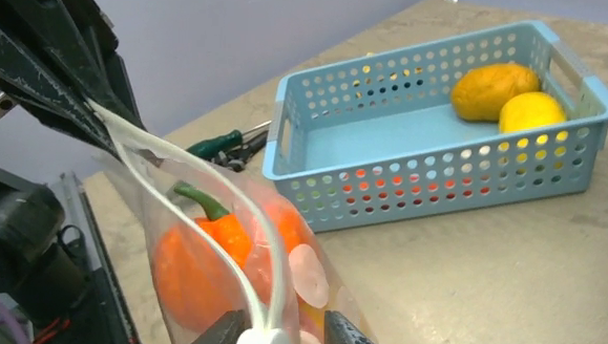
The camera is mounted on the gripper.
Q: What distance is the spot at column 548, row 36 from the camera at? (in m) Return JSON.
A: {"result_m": 0.483}
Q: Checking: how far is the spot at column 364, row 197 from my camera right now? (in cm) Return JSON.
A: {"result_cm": 42.5}
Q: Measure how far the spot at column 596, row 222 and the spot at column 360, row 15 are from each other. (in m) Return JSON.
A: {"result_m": 0.602}
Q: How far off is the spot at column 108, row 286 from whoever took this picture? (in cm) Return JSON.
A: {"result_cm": 47.2}
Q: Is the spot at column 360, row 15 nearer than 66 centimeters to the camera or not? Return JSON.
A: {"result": false}
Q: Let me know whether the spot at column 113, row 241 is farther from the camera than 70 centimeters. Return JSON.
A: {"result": false}
